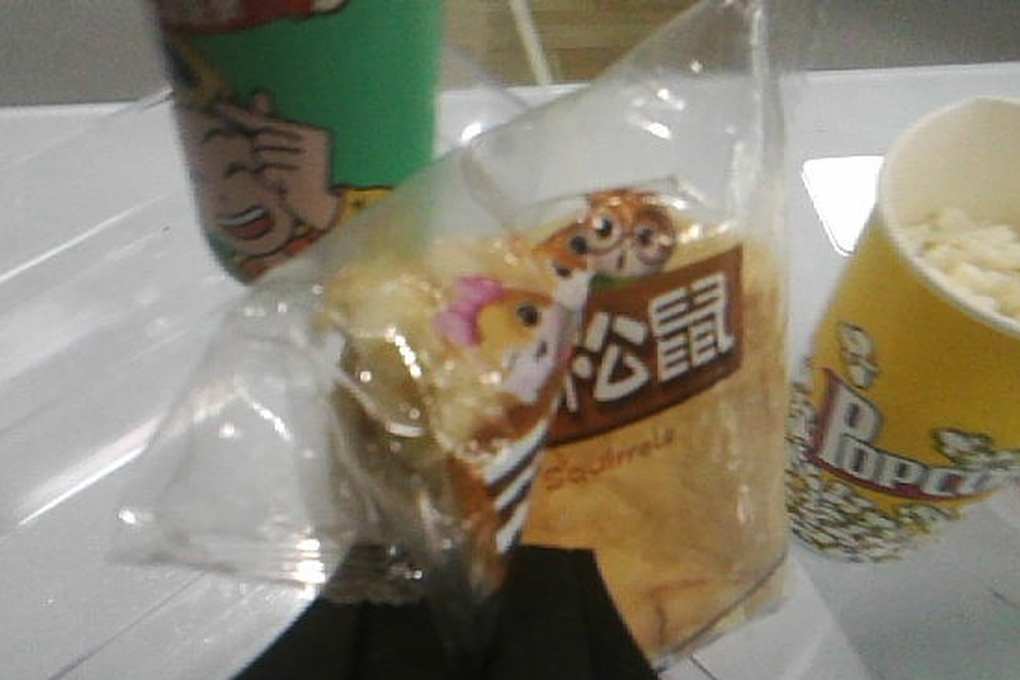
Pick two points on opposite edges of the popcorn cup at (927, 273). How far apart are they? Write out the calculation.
Physical size ≈ 17.4 cm
Edges: (927, 119), (927, 539)
Apparent size = 539 - 119 = 420 px
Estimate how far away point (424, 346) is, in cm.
10.9
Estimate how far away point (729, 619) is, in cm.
15.7
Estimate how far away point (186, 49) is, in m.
0.187
